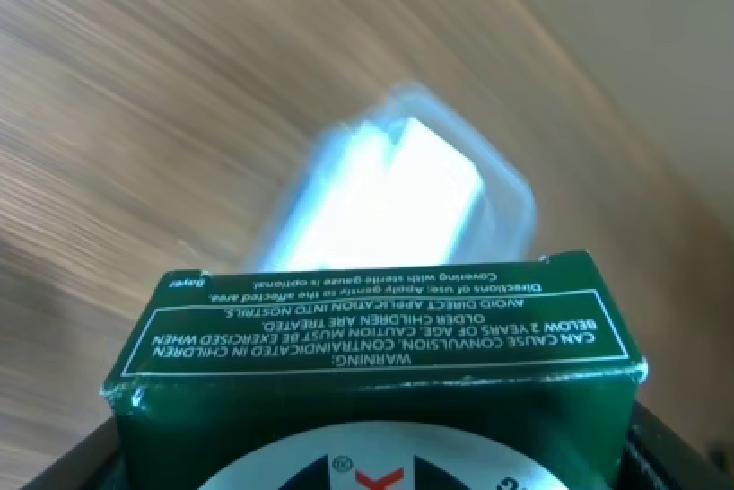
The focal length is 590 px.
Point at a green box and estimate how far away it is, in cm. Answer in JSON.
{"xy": [410, 393], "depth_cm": 6.7}
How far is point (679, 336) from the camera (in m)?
0.68
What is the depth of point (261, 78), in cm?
37.8
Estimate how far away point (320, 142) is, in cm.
40.2
